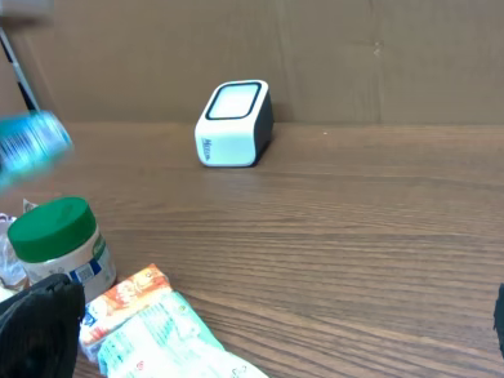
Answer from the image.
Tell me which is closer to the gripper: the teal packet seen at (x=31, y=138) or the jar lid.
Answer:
Pretty sure it's the teal packet.
